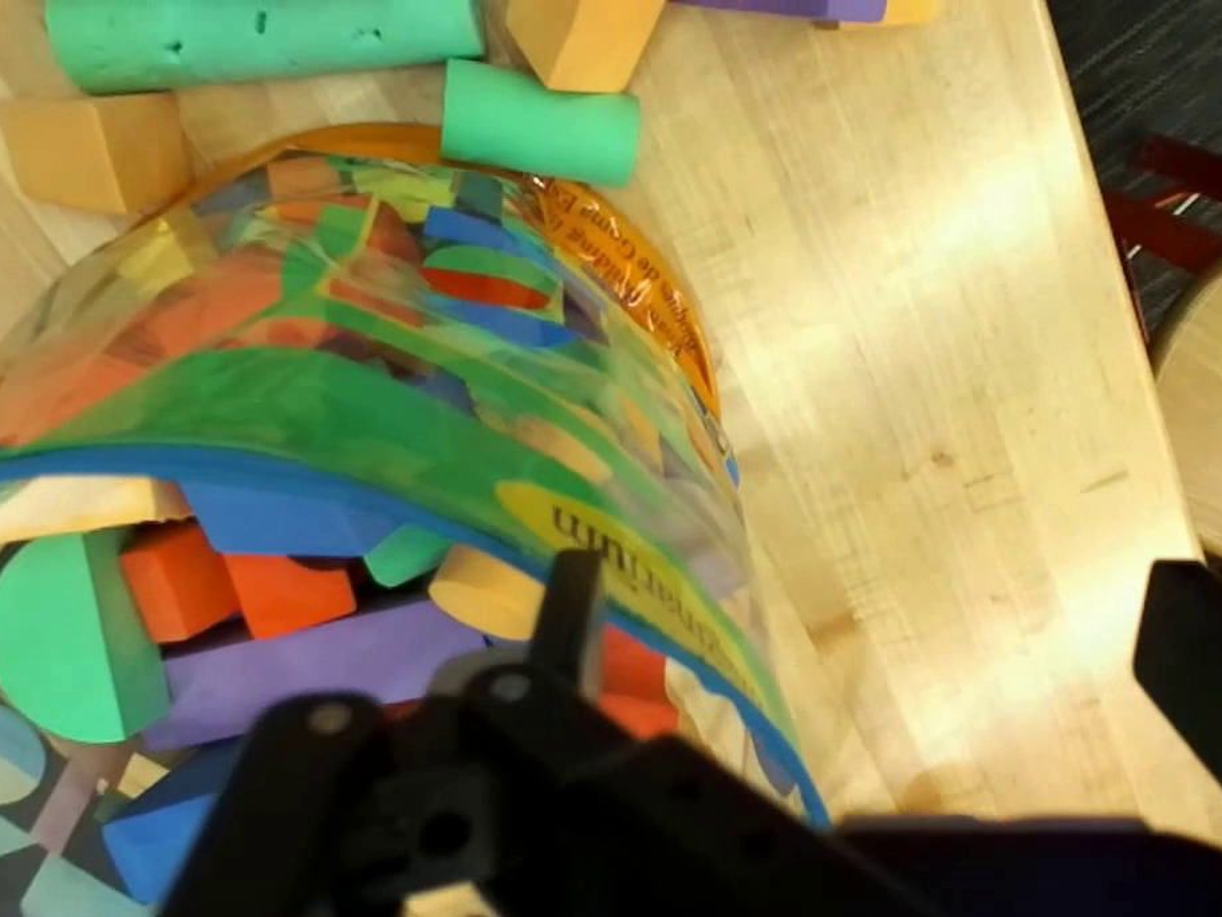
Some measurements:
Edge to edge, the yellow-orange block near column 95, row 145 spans 4 centimetres.
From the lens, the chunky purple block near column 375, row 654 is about 38 centimetres away.
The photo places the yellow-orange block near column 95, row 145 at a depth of 34 centimetres.
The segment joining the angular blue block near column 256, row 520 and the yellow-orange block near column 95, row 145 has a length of 14 centimetres.
